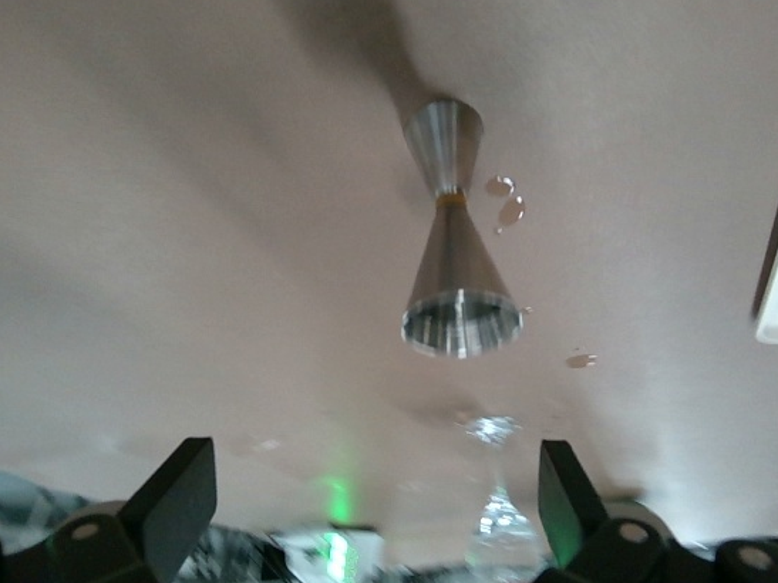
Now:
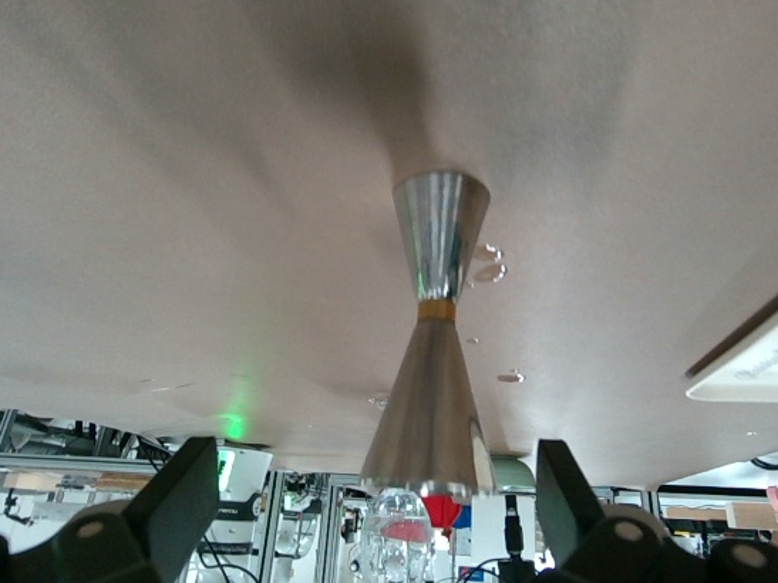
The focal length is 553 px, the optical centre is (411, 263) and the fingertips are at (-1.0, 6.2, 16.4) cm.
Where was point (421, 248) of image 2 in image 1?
[429, 160]
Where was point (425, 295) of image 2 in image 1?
[438, 192]
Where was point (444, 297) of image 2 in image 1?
[455, 193]
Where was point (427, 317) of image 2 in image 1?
[441, 205]
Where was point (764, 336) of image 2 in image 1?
out of view
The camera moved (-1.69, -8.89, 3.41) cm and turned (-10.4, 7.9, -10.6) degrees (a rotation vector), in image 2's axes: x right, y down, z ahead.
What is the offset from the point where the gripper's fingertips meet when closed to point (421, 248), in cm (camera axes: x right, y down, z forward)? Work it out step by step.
Same point in image 1: (429, 160)
Lens distortion: small
Without the rotation = (429, 160) rotated by (10.4, -7.9, 10.6) degrees = (381, 49)
Disparity in y = 49 - 248 = -199 px
Pixels from centre = 49 - 263 = -214 px
Depth = (focal length × move down - pixels from centre × move ahead) / disparity = (553 × (-8.89) - (-214) × 3.41) / (-199) = (-4916.17 - (-729.74)) / (-199) = -4186.43 / (-199) = 21.0 cm
Right of the camera = (x - centre x) × depth / focal length = (421 - 411) × 21.0 / 553 = 0.4 cm
Down from the camera = (y - centre y) × depth / focal length = (248 - 263) × 21.0 / 553 = -0.6 cm
Offset = (right, down, depth) - fingertips = (0.4, -0.6, 21.0) - (-1.0, 6.2, 16.4) = (1.4, -6.8, 4.6) cm
Would closing now pinch that exact spot? no
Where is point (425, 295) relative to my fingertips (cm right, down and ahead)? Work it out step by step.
Same point in image 1: (438, 192)
Lens distortion: small
Without the rotation = (438, 192) rotated by (10.4, -7.9, 10.6) degrees = (384, 86)
Disparity in y = 86 - 295 = -209 px
Pixels from centre = 86 - 263 = -177 px
Depth = (focal length × move down - pixels from centre × move ahead) / disparity = (553 × (-8.89) - (-177) × 3.41) / (-209) = (-4916.17 - (-603.57)) / (-209) = -4312.6 / (-209) = 20.6 cm
Right of the camera = (x - centre x) × depth / focal length = (425 - 411) × 20.6 / 553 = 0.5 cm
Down from the camera = (y - centre y) × depth / focal length = (295 - 263) × 20.6 / 553 = 1.2 cm
Offset = (right, down, depth) - fingertips = (0.5, 1.2, 20.6) - (-1.0, 6.2, 16.4) = (1.5, -5.0, 4.2) cm
Would closing now pinch that exact spot? no
